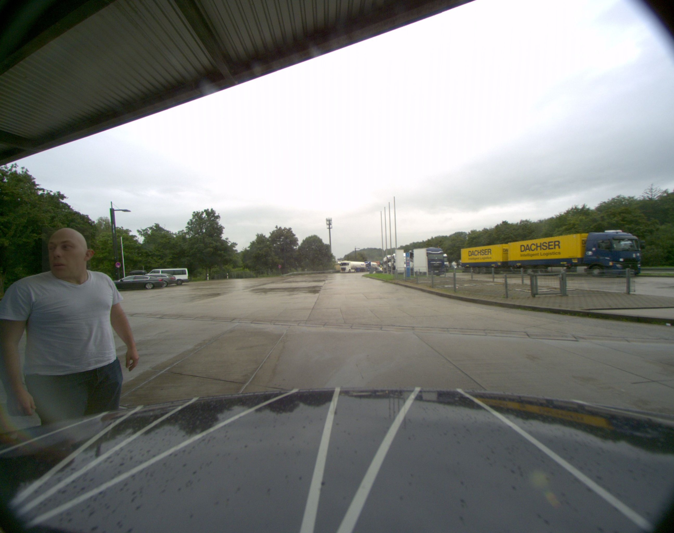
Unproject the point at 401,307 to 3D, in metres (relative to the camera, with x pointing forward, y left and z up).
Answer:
(9.30, -2.49, -1.50)

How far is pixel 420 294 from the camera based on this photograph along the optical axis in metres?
13.0

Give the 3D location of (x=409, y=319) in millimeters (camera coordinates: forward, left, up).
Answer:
(7209, -2155, -1533)

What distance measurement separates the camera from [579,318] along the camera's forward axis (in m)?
6.35

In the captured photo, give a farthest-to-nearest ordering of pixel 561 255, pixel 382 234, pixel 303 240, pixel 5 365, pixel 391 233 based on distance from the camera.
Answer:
pixel 303 240 > pixel 382 234 > pixel 391 233 > pixel 561 255 > pixel 5 365

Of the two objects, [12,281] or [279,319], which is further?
[279,319]

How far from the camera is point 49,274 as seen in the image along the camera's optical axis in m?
1.35

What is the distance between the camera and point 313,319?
747 cm

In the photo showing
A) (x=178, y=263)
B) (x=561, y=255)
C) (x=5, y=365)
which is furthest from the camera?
(x=178, y=263)

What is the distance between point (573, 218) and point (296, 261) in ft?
175

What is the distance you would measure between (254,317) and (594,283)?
40.7ft

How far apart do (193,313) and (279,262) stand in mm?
46909

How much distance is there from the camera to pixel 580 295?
9.18m

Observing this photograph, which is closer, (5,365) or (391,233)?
(5,365)

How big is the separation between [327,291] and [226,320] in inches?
346

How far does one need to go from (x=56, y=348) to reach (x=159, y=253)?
4538 centimetres

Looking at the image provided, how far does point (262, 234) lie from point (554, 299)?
55.0 m

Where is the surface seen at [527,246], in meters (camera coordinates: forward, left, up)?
(26.95, -21.54, 2.52)

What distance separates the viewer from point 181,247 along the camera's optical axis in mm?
41084

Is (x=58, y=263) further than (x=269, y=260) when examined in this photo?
No

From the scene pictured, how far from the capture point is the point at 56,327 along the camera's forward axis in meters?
1.42

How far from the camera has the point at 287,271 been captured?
56907 millimetres

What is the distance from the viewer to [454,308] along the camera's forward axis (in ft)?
29.3
